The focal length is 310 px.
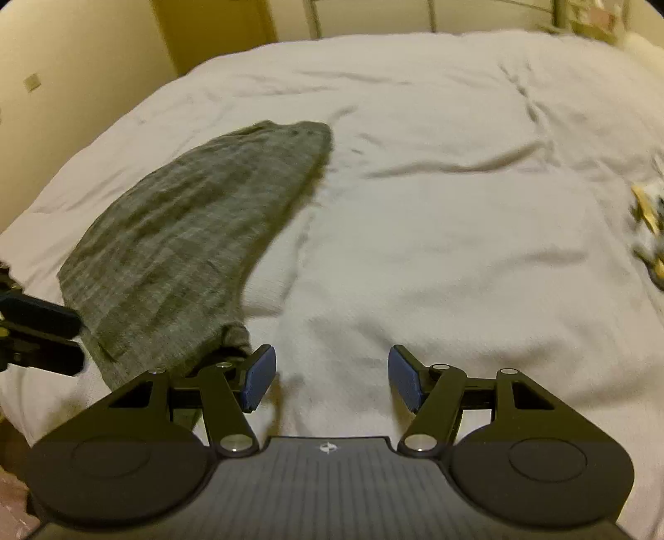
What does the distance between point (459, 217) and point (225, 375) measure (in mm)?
211

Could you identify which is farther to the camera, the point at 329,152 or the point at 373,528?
the point at 329,152

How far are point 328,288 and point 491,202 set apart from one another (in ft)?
0.53

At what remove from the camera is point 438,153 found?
304 millimetres

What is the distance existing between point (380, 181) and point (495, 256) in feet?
0.46

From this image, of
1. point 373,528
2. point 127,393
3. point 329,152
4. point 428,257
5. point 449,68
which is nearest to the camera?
point 373,528

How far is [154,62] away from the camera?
4.899 feet

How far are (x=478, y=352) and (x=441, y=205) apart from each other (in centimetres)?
13.9

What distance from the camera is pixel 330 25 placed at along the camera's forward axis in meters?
1.36

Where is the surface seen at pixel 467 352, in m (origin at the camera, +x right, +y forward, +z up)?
(0.076, 0.152, -0.039)

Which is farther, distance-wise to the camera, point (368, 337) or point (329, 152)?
point (329, 152)

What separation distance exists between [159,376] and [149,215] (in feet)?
0.73

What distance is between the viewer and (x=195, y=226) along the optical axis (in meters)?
0.24

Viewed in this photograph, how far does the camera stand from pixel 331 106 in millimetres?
425

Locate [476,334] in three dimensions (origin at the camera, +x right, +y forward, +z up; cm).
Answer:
(8.3, 15.8, -3.0)

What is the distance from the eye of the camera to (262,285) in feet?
0.69

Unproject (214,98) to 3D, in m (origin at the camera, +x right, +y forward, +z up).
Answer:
(-0.264, 0.564, 0.418)

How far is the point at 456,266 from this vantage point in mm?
193

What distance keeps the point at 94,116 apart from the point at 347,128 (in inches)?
75.63

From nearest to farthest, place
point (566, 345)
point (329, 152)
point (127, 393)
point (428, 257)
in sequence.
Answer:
point (127, 393), point (566, 345), point (428, 257), point (329, 152)

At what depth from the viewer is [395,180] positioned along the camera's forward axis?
0.925ft

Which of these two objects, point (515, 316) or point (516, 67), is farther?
point (516, 67)

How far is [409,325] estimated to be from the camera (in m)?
0.17
